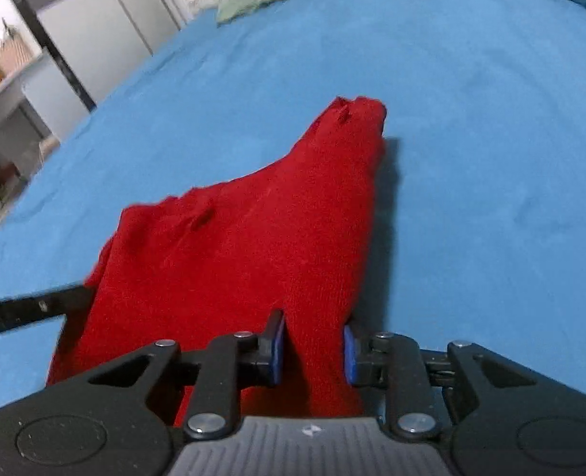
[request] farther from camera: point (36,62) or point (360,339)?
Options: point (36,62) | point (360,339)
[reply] point (36,62)
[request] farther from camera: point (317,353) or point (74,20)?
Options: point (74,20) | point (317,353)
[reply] point (74,20)
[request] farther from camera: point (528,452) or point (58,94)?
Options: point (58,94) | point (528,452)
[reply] point (58,94)
